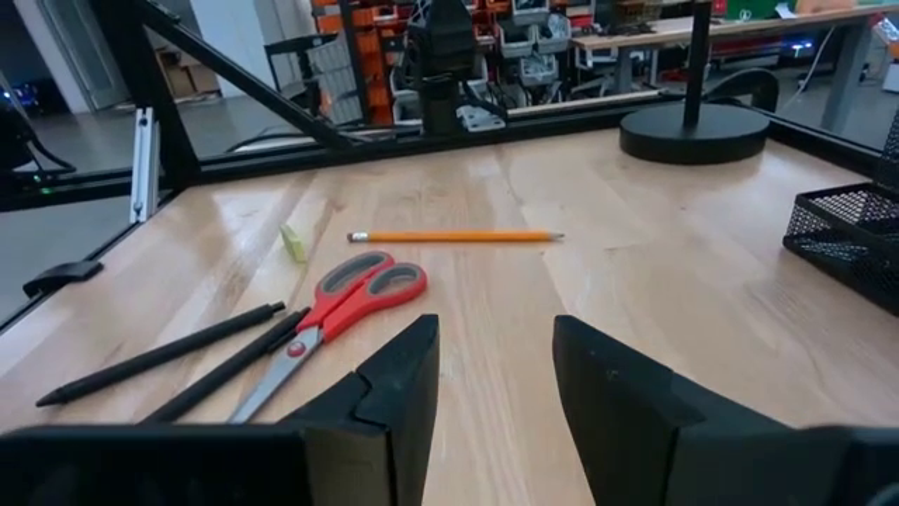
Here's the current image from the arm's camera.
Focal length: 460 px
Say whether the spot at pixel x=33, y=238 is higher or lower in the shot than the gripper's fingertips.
higher
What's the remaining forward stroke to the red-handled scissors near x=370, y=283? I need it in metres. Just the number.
0.203
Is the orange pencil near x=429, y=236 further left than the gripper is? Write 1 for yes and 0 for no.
1
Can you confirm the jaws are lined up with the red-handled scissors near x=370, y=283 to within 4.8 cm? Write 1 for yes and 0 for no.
0
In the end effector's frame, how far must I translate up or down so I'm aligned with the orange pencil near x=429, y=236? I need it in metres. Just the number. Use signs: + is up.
-0.066
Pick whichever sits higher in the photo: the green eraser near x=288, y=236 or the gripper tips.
the green eraser near x=288, y=236
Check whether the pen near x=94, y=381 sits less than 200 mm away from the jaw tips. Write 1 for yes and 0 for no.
0
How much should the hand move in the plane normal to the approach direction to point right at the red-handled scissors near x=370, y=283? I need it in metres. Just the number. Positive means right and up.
(-0.069, -0.077)
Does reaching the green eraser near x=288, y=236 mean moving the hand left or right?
left
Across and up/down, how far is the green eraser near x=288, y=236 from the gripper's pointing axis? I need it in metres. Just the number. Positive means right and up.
(-0.151, -0.066)
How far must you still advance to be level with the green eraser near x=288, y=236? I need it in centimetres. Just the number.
27.4
